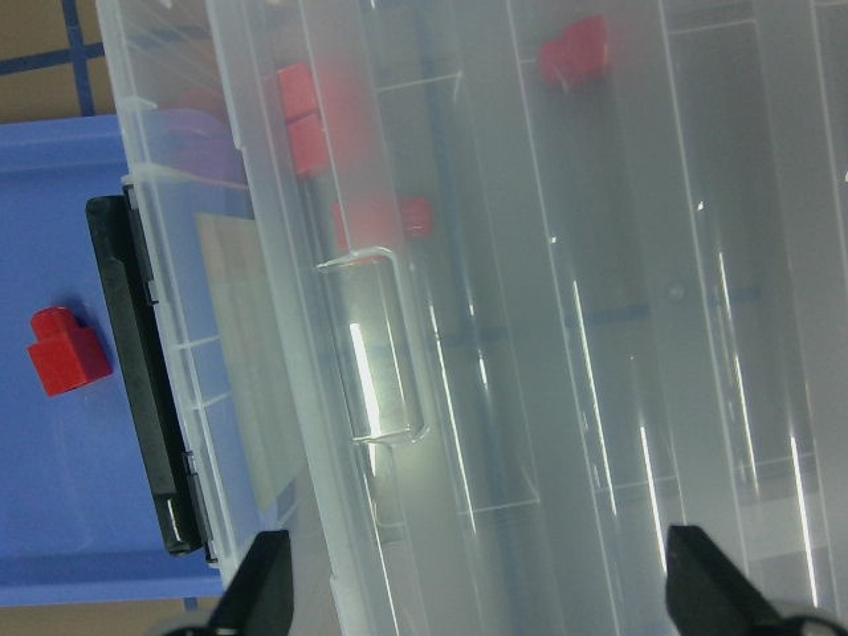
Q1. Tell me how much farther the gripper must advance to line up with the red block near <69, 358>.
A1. Approximately 25 centimetres.

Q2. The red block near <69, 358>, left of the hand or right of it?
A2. Left.

